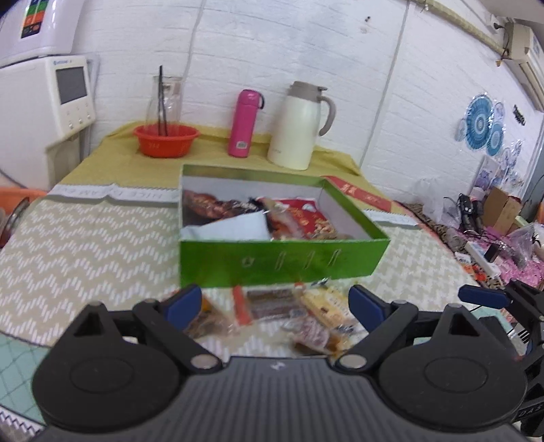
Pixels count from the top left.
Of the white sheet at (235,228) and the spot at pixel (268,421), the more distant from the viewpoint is the white sheet at (235,228).
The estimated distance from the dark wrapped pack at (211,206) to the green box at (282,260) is 15cm.
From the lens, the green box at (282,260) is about 28cm away.
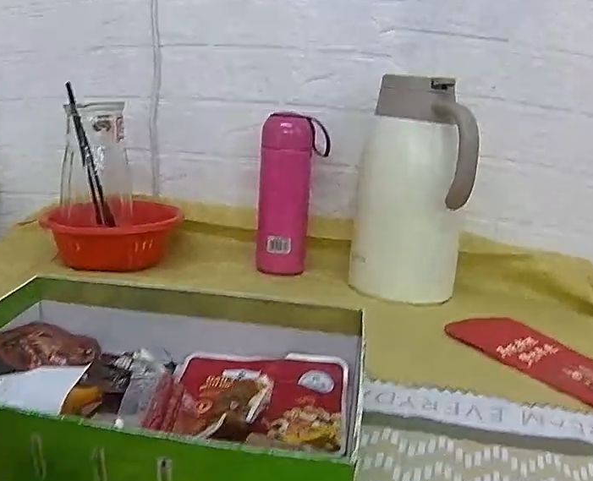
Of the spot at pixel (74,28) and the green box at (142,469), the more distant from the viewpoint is the spot at pixel (74,28).
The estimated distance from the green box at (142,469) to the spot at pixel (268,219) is 51cm.
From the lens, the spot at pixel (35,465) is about 31cm away.
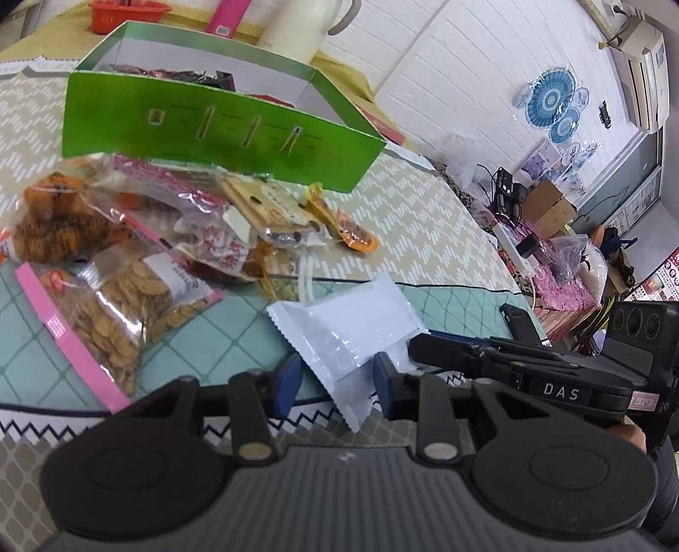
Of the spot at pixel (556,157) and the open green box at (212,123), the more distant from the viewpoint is the spot at pixel (556,157).
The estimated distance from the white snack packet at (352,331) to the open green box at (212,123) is 17cm.
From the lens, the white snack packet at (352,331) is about 17cm away.
